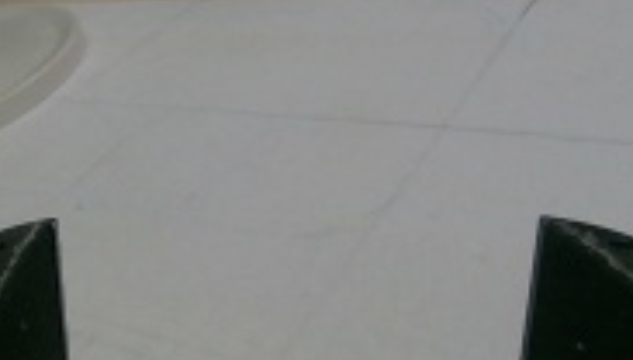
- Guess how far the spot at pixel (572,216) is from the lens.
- ~225 mm.
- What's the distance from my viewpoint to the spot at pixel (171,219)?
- ~264 mm.
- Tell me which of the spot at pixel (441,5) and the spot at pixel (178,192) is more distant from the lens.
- The spot at pixel (441,5).
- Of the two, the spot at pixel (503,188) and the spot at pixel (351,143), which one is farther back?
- The spot at pixel (351,143).
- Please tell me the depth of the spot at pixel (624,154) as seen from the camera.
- ~246 mm.
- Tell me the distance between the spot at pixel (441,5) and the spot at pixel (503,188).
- ~158 mm.
